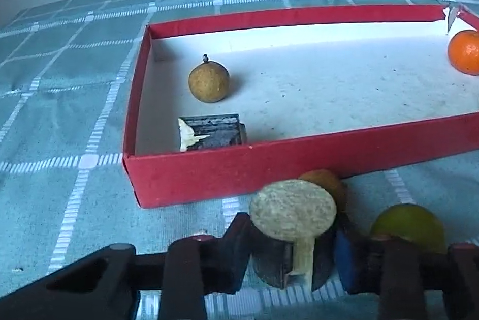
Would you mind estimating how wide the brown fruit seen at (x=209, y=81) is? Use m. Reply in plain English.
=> The real width of the brown fruit seen at (x=209, y=81) is roughly 0.029 m.
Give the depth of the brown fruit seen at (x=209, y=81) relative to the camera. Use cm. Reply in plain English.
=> The distance between the lens and the brown fruit seen at (x=209, y=81) is 24.9 cm.
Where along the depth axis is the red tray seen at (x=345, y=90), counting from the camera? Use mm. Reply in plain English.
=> The z-distance from the camera to the red tray seen at (x=345, y=90) is 281 mm.
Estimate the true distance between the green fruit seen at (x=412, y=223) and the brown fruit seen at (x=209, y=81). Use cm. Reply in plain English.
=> Going straight from the green fruit seen at (x=412, y=223) to the brown fruit seen at (x=209, y=81) covers 16.5 cm.
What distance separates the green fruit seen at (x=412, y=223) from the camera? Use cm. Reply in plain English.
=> The estimated depth of the green fruit seen at (x=412, y=223) from the camera is 14.0 cm.
